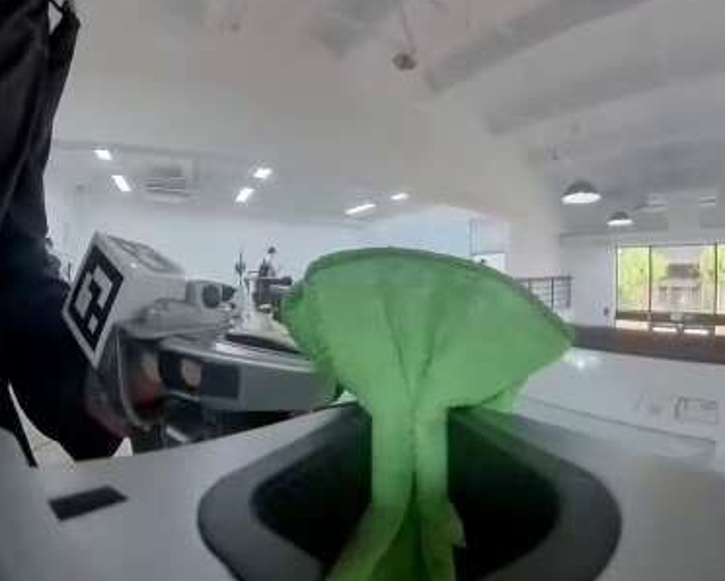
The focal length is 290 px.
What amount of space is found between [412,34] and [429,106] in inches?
40.87

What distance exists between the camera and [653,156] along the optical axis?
311.7cm

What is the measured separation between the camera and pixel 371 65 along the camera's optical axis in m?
2.777

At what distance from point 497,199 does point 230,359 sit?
4872 mm

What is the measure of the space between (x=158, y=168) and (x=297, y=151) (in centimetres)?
256.2

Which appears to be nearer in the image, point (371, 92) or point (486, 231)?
point (371, 92)

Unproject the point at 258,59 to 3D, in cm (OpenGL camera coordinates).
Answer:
(-109.2, 219.7, -235.2)

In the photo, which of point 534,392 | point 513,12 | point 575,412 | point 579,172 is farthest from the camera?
point 579,172

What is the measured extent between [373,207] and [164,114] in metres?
3.769

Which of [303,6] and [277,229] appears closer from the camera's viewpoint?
[303,6]

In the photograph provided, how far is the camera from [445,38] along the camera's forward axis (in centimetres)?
238.8

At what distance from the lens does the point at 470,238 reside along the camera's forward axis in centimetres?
535.3

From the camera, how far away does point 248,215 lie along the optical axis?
195.06 inches

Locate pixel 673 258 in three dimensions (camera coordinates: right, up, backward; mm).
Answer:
(6127, 518, -3916)

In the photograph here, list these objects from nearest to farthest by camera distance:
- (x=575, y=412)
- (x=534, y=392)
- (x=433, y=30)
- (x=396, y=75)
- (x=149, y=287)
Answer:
1. (x=149, y=287)
2. (x=575, y=412)
3. (x=534, y=392)
4. (x=433, y=30)
5. (x=396, y=75)

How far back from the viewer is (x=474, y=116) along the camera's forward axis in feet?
11.869

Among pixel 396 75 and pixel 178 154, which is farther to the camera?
pixel 396 75

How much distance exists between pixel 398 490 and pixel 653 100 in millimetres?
4959

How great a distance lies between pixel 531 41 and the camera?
217.0cm

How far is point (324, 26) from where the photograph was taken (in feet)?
7.467

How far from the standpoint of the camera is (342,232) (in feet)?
18.660

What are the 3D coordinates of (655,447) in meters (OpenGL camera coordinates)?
(0.273, -0.162, -0.184)

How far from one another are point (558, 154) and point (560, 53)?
6.364 ft
